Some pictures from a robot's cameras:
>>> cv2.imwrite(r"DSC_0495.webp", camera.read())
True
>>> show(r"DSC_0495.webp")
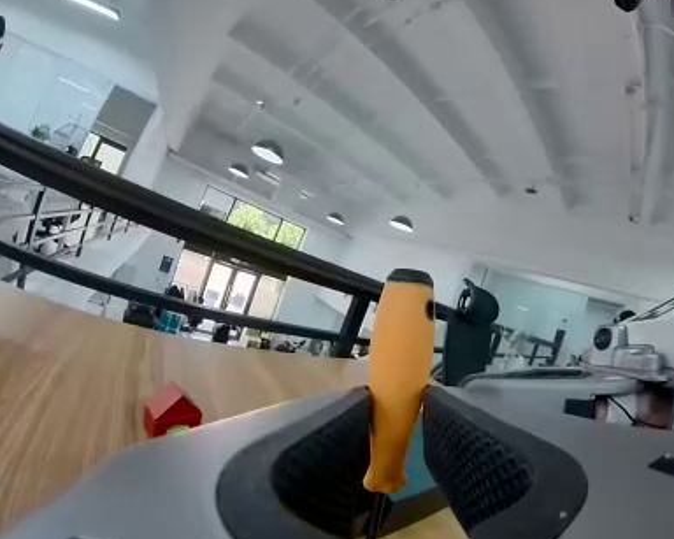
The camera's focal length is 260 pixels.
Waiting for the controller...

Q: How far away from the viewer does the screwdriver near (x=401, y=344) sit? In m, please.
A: 0.1
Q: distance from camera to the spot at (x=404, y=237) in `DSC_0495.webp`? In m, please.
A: 6.1
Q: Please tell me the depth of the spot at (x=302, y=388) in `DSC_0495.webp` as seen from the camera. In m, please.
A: 0.5
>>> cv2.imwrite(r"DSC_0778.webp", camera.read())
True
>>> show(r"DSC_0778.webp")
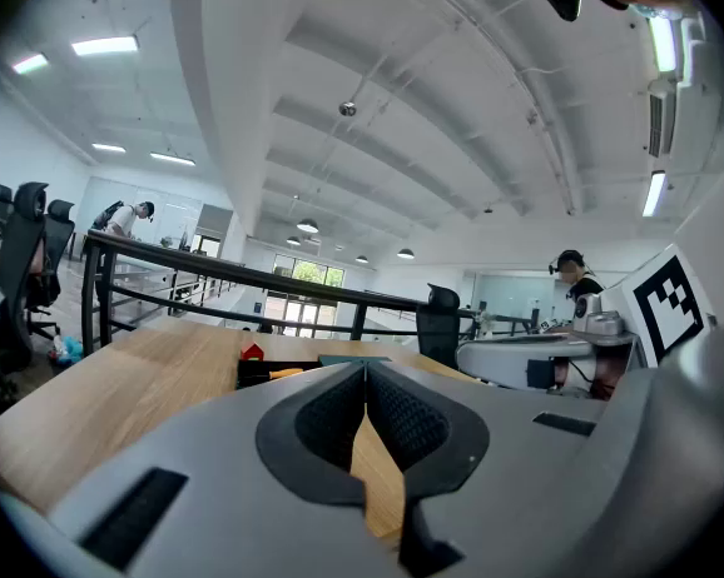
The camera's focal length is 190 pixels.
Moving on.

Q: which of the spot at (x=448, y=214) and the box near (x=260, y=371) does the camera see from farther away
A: spot at (x=448, y=214)
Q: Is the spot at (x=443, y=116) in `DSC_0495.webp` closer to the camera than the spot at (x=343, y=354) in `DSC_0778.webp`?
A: No
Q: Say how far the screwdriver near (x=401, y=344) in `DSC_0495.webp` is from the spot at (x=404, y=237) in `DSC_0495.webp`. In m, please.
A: 6.2
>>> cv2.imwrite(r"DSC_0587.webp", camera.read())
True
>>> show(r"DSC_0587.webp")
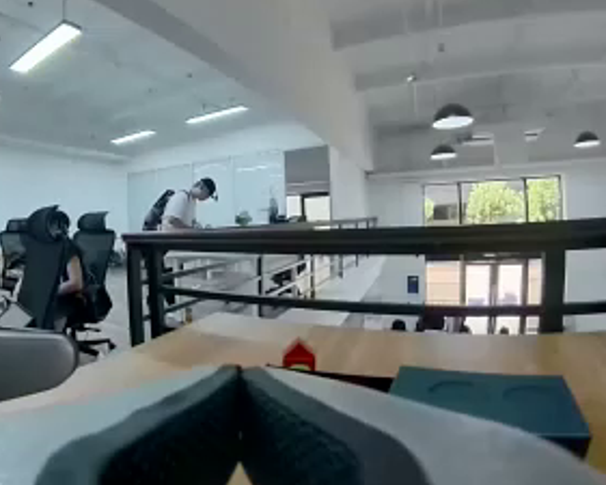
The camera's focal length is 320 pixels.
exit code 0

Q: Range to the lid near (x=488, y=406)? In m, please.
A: 0.4
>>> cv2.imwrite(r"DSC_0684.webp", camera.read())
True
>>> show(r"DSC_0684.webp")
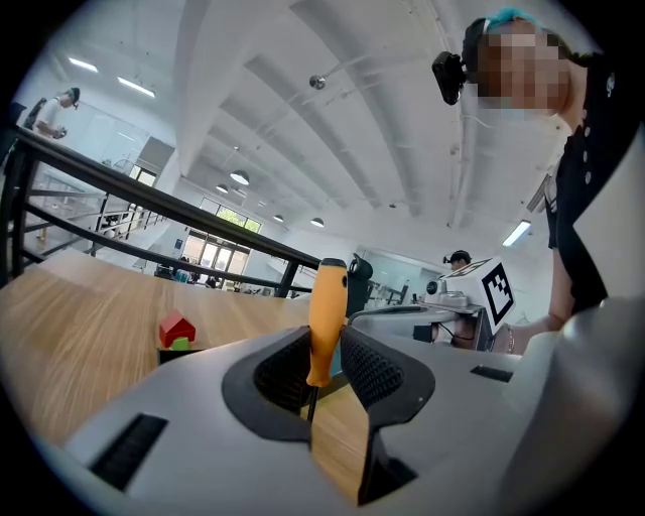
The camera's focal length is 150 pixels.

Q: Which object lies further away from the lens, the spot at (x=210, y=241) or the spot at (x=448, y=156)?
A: spot at (x=210, y=241)
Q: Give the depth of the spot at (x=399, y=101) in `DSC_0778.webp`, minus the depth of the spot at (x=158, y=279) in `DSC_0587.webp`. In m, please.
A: 0.6
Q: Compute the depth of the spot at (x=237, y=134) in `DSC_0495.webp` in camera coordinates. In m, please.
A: 5.5
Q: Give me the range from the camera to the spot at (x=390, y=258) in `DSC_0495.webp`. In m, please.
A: 6.2
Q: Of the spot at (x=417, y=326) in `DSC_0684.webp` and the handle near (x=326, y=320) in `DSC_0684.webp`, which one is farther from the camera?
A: spot at (x=417, y=326) in `DSC_0684.webp`
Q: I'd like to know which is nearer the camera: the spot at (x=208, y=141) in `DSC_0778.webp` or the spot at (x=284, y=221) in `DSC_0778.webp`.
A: spot at (x=208, y=141) in `DSC_0778.webp`
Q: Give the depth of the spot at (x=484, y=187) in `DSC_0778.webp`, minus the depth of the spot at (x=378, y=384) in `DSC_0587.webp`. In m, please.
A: 2.9
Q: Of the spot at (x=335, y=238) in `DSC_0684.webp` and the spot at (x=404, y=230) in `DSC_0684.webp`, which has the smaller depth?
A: spot at (x=404, y=230) in `DSC_0684.webp`
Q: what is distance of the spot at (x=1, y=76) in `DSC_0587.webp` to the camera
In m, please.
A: 3.2
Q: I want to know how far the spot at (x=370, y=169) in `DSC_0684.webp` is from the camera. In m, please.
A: 3.5
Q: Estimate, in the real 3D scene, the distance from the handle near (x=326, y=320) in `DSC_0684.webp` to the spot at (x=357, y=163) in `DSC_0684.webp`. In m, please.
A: 4.3
